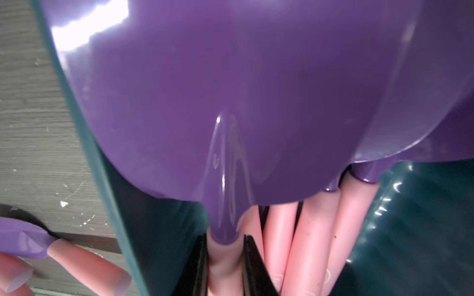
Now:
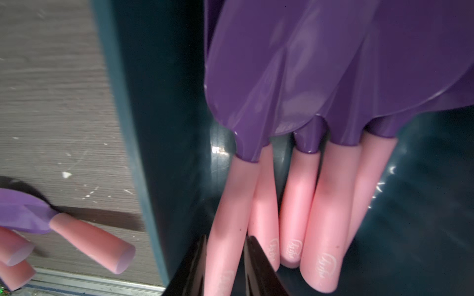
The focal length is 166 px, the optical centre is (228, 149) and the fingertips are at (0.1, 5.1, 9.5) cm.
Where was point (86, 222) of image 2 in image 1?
[83, 248]
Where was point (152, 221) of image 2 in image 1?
[136, 267]
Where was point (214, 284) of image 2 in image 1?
out of view
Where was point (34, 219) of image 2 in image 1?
[33, 245]
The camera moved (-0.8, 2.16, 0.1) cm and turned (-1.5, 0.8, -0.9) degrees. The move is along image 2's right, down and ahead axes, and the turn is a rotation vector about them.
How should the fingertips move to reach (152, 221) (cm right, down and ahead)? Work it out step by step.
Match in image 1: (136, 267)
Lens distortion: small
Corrected for the turn = (136, 267) rotated by (1.5, -0.8, 0.9) degrees = (133, 260)
Parallax in y = 260 - 221 = 39 px
Pixels from centre = 260 - 149 = 111 px
Depth = (focal length * move down - pixels from centre * move ahead) / parallax = (166 * 2.16 - 111 * 0.1) / 39 = (358.56 - 11.1) / 39 = 347.46 / 39 = 8.9 cm
Right of the camera: about -4.1 cm
Down from the camera: about 3.6 cm
From the fingertips = (right, down, depth) - fingertips = (-4.1, 3.6, 8.9) - (0.1, 5.1, 9.5) = (-4.2, -1.5, -0.6) cm
Would closing now pinch that exact spot? maybe
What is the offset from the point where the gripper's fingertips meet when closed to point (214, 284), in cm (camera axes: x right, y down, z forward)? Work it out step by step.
Match in image 1: out of view, so can't triangulate
Depth by eye: about 10.0 cm
Right of the camera: about -0.8 cm
Down from the camera: about 7.6 cm
From the fingertips = (right, down, depth) - fingertips = (-0.8, 7.6, 10.0) - (0.1, 5.1, 9.5) = (-0.9, 2.5, 0.5) cm
Would closing now pinch that exact spot? no
